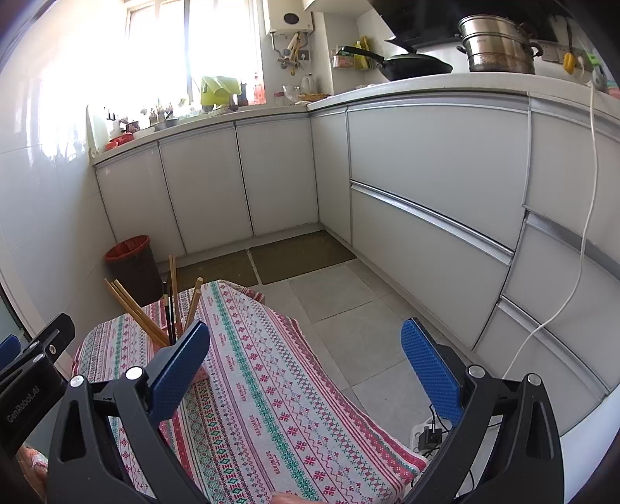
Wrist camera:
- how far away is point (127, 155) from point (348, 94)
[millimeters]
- 1067 millimeters.
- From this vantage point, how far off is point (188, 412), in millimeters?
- 313 millimeters.
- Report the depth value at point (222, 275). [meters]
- 1.167 meters.
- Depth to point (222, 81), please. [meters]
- 1.103 meters.
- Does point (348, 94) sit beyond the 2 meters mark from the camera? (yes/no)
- No.
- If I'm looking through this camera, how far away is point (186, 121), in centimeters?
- 129.3 centimeters.
